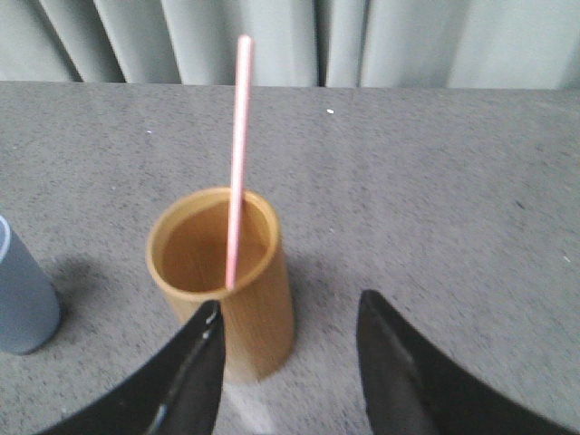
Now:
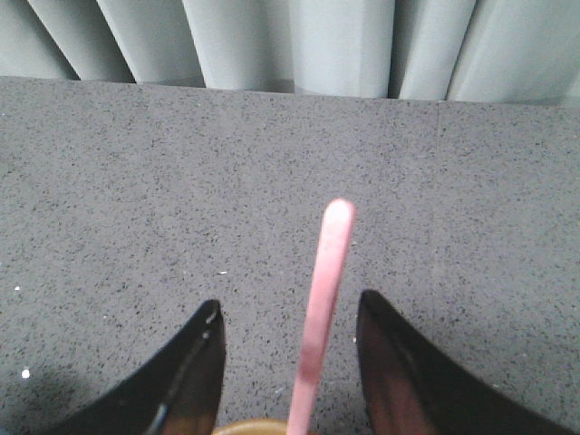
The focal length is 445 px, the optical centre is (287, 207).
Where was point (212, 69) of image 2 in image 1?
[187, 67]
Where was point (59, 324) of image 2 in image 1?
[76, 230]
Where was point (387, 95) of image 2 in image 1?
[316, 85]
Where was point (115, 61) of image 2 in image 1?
[112, 67]
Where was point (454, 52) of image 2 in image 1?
[357, 47]
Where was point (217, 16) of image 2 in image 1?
[191, 26]
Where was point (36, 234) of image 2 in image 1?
[55, 178]
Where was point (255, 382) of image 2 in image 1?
hidden
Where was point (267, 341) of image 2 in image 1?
hidden
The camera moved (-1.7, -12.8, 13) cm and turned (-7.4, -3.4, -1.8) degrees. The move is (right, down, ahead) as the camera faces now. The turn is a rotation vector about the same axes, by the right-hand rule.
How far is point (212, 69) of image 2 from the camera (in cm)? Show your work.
Same point in image 1: (187, 67)
Lens distortion: small
Without the rotation = (187, 67) rotated by (7.4, 3.4, 1.8) degrees = (216, 0)
Shift in y = 0 - 69 = -69 px
Pixels from centre = 0 - 207 = -207 px
Depth = (focal length * move down - pixels from centre * move ahead) / shift = (445 * (-12.8) - (-207) * 13) / (-69) = (-5696 - (-2691)) / (-69) = -3005 / (-69) = 43.6 cm
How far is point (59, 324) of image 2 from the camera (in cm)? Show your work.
Same point in image 1: (76, 230)
Lens distortion: small
Without the rotation = (76, 230) rotated by (7.4, 3.4, 1.8) degrees = (107, 166)
Shift in y = 166 - 324 = -158 px
Pixels from centre = 166 - 207 = -41 px
Depth = (focal length * move down - pixels from centre * move ahead) / shift = (445 * (-12.8) - (-41) * 13) / (-158) = (-5696 - (-533)) / (-158) = -5163 / (-158) = 32.7 cm
